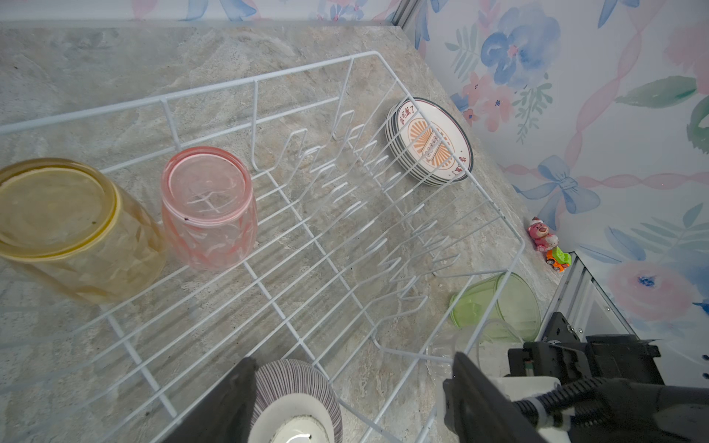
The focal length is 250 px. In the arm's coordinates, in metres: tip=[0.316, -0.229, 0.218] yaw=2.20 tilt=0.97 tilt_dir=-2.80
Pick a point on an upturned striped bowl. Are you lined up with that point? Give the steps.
Upturned striped bowl: pixel (295, 395)
Where the gripper would land if lowered straight down: (283, 362)
Gap right in the image ≈ 0.011 m
Gap up in the image ≈ -0.021 m
Image right, in the arm's axes = (cos(yaw), sin(yaw)) = (cos(2.20), sin(2.20)) = (-0.589, 0.808)
Image up, in the arm's axes = (-sin(yaw), cos(yaw)) = (-0.808, -0.589)
Move = gap right * image right + gap up * image up = 0.011 * (-0.589, 0.808) + (-0.021) * (-0.808, -0.589) = (0.010, 0.021) m
Goal = tip + move = (0.316, -0.229) + (0.010, 0.021) = (0.326, -0.208) m
Distance to move = sqrt(0.010^2 + 0.021^2) = 0.023 m
Lined up (within 0.02 m)? 0.023 >= 0.02, so no
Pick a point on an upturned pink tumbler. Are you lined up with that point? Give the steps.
Upturned pink tumbler: pixel (209, 206)
Where the gripper would land if lowered straight down: (283, 362)
Gap right in the image ≈ -0.074 m
Gap up in the image ≈ 0.099 m
Image right, in the arm's axes = (cos(yaw), sin(yaw)) = (cos(2.20), sin(2.20)) = (-0.589, 0.808)
Image up, in the arm's axes = (-sin(yaw), cos(yaw)) = (-0.808, -0.589)
Move = gap right * image right + gap up * image up = -0.074 * (-0.589, 0.808) + 0.099 * (-0.808, -0.589) = (-0.036, -0.118) m
Goal = tip + move = (0.316, -0.229) + (-0.036, -0.118) = (0.280, -0.347) m
Distance to move = sqrt((-0.036)^2 + (-0.118)^2) = 0.123 m
Lined up (within 0.02 m)? 0.123 >= 0.02, so no
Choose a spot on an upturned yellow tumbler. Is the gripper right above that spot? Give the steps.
Upturned yellow tumbler: pixel (58, 226)
Where the gripper would land if lowered straight down: (283, 362)
Gap right in the image ≈ -0.148 m
Gap up in the image ≈ 0.070 m
Image right, in the arm's axes = (cos(yaw), sin(yaw)) = (cos(2.20), sin(2.20)) = (-0.589, 0.808)
Image up, in the arm's axes = (-sin(yaw), cos(yaw)) = (-0.808, -0.589)
Move = gap right * image right + gap up * image up = -0.148 * (-0.589, 0.808) + 0.070 * (-0.808, -0.589) = (0.031, -0.161) m
Goal = tip + move = (0.316, -0.229) + (0.031, -0.161) = (0.347, -0.390) m
Distance to move = sqrt(0.031^2 + (-0.161)^2) = 0.164 m
Lined up (within 0.02 m)? 0.164 >= 0.02, so no
